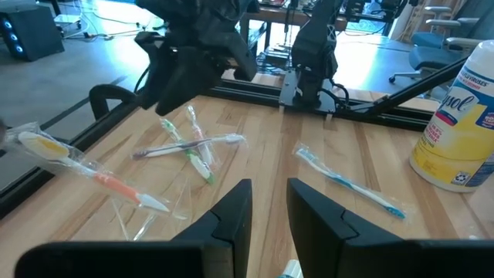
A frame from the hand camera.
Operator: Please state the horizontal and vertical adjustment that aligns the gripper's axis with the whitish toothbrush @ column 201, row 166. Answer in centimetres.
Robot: Go 8.7 centimeters left and 12.1 centimeters down.
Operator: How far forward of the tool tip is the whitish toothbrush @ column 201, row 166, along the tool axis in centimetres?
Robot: Still 27.1 centimeters.
